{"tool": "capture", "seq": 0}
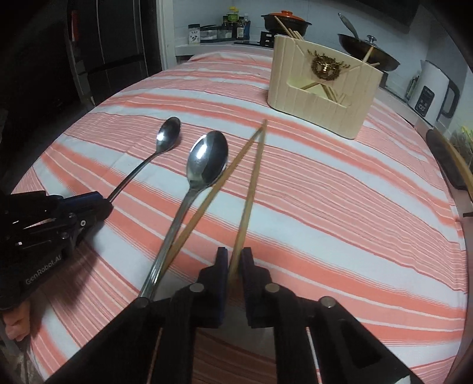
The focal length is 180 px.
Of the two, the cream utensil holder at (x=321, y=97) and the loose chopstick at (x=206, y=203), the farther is the cream utensil holder.
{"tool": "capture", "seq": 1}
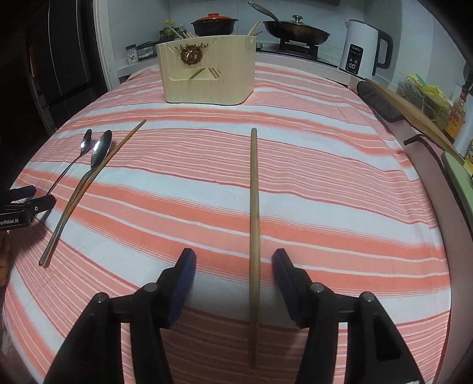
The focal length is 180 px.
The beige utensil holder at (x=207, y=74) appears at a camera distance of 234 mm.
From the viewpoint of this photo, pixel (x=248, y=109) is 259 mm away.
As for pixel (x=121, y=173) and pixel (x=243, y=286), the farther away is pixel (x=121, y=173).
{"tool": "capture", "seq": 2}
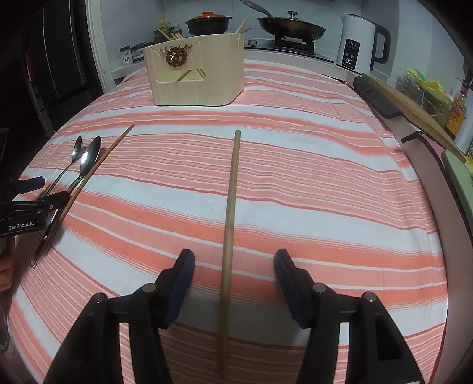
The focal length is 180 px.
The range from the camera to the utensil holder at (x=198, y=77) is 227 mm.
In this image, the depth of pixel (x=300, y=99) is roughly 283 mm.
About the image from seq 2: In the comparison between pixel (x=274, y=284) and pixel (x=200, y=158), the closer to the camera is pixel (x=274, y=284).
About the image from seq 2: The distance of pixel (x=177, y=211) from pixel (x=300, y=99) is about 299 mm.
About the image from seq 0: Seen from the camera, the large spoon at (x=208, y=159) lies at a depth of 160 mm.
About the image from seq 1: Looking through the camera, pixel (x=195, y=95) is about 270 mm away.
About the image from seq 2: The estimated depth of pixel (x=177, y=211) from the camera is 147 mm.
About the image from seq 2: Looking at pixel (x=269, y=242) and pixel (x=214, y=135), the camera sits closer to pixel (x=269, y=242).
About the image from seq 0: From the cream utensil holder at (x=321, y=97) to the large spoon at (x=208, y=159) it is 187 mm.
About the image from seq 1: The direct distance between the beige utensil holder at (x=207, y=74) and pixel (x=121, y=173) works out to 200 mm.
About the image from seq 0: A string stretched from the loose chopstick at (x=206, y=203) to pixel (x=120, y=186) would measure 95 mm.
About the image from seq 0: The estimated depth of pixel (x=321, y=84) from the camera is 186 mm.
